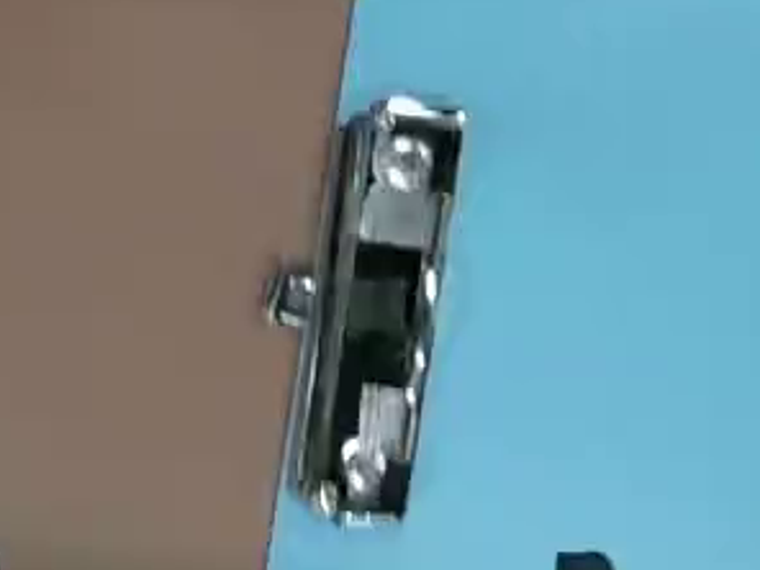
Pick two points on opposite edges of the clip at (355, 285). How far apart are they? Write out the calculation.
Real size: about 9.5 cm
Opposite edges: (320, 511), (385, 97)
Apparent size = sqrt((385 - 320)^2 + (511 - 97)^2) = 419 px
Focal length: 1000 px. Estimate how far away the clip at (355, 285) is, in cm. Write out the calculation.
Distance from the camera = focal length * real size / apparent size = 1000 * 9.5 / 419 = 22.7 cm
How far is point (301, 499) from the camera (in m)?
0.23
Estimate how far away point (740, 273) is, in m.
0.23
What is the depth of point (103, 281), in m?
0.23
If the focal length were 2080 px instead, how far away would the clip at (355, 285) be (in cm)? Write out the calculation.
Distance from the camera = focal length * real size / apparent size = 2080 * 9.5 / 419 = 47.2 cm
